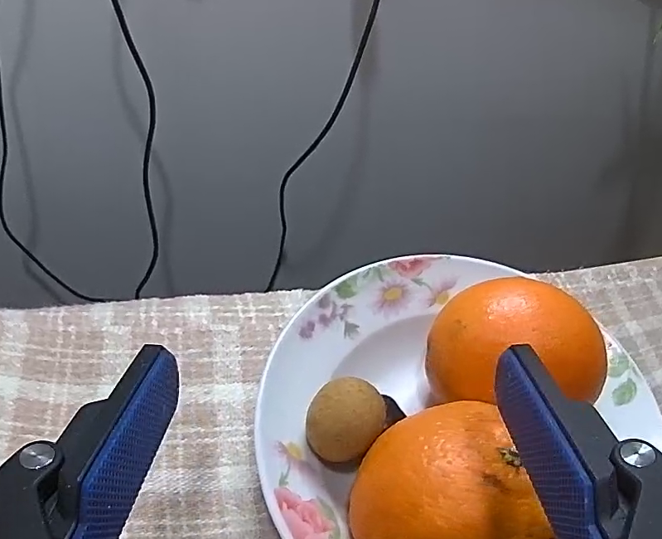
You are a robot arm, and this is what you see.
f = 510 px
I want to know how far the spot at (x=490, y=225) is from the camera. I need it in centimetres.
About 52.4 centimetres
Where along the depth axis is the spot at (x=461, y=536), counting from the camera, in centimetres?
About 12.0 centimetres
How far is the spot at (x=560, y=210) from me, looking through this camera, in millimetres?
About 536 millimetres
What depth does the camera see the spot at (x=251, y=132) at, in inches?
About 14.8 inches
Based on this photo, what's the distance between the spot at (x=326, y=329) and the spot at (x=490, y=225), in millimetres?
About 368 millimetres
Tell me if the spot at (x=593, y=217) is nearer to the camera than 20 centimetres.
No
